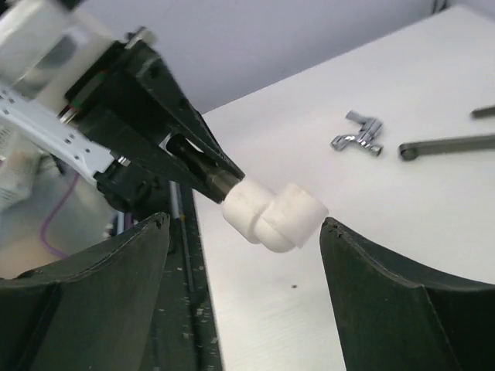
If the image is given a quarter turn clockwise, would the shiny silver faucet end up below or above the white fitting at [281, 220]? below
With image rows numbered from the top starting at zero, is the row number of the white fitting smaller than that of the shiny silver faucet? no
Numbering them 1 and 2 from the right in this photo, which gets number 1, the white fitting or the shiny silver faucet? the shiny silver faucet
